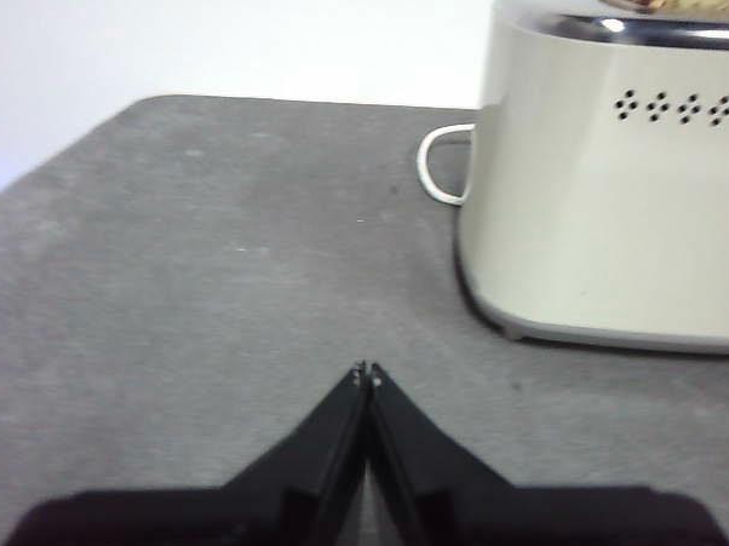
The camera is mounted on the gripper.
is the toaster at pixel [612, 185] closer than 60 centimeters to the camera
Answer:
Yes
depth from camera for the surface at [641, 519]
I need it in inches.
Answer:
About 2.1 inches
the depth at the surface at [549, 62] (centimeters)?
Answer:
About 24.9 centimeters
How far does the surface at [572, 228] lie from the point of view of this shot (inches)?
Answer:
About 11.1 inches
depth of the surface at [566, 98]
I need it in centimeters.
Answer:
About 25.2 centimeters
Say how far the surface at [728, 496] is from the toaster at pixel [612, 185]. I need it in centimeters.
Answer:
About 15.2 centimeters
